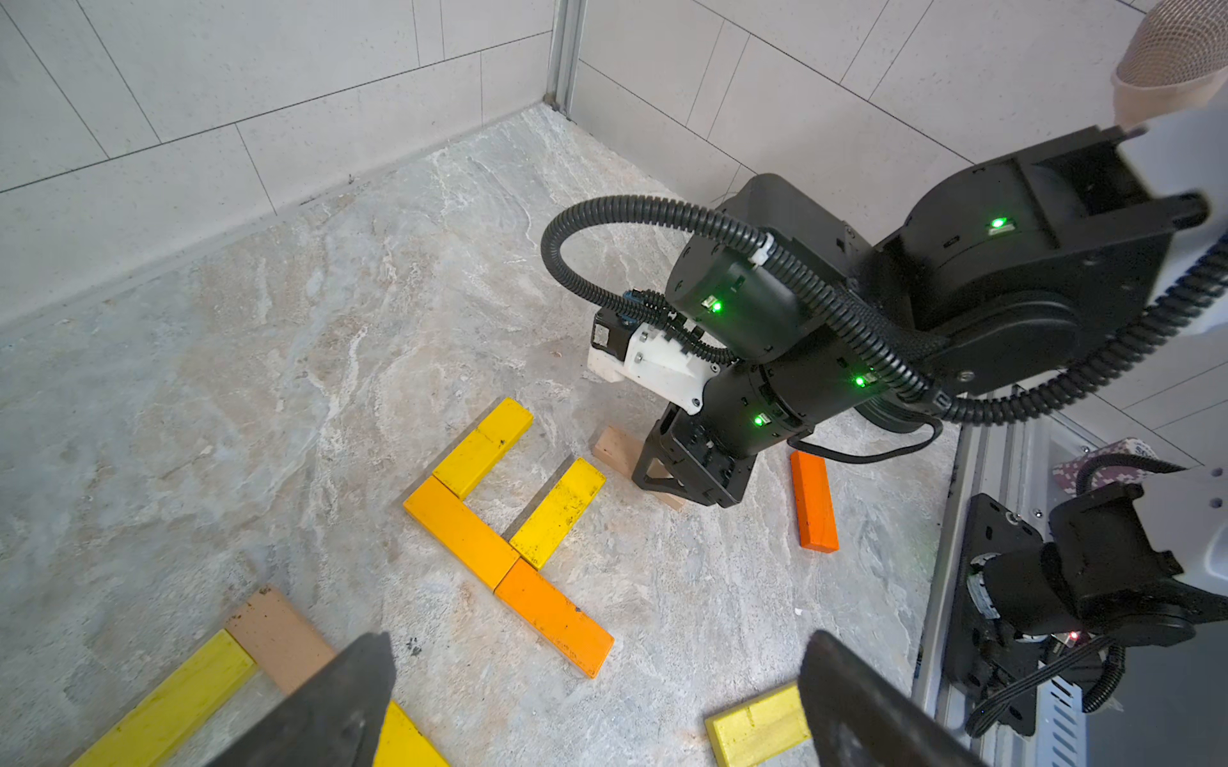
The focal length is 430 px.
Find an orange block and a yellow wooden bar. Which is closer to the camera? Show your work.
Orange block: pixel (573, 632), depth ≈ 29.8 cm
Yellow wooden bar: pixel (488, 443), depth ≈ 35.1 cm
Depths: 29.8 < 35.1
Answer: orange block
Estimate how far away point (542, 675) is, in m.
0.289
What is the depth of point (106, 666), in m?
0.244
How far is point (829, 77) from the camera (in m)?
0.504
